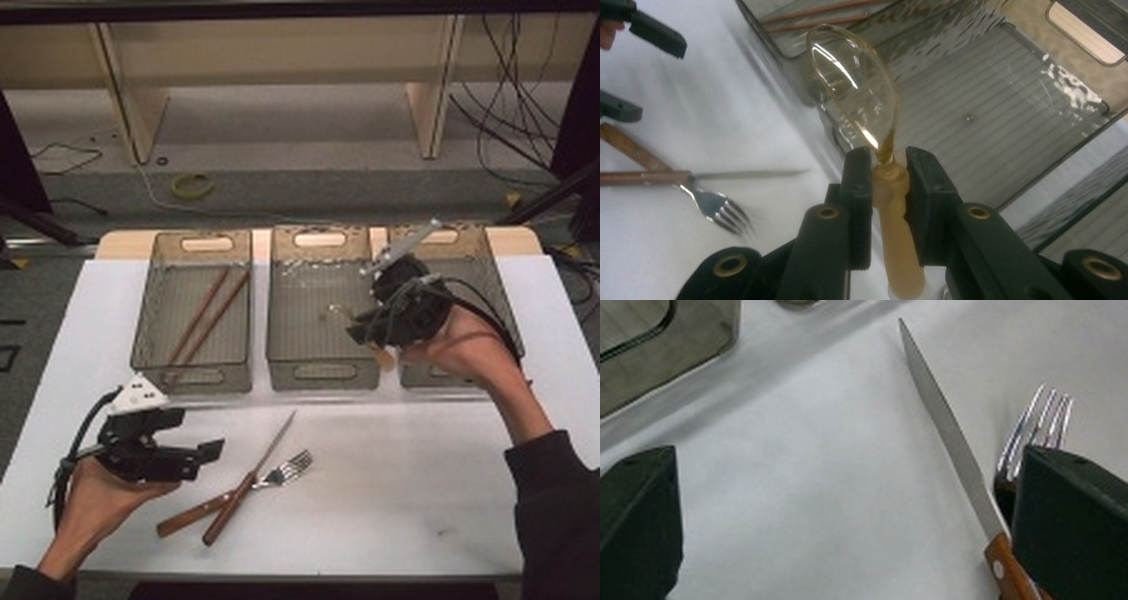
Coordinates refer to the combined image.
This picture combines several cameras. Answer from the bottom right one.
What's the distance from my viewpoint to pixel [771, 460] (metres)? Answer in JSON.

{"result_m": 0.177}

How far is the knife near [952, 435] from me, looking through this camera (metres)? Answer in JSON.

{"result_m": 0.199}

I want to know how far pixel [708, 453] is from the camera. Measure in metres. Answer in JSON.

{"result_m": 0.172}

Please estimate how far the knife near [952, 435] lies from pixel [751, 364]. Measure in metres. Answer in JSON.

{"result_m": 0.087}

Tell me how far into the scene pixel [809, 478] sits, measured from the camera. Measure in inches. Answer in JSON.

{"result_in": 7.0}

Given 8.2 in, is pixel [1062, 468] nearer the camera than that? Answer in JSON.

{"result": true}

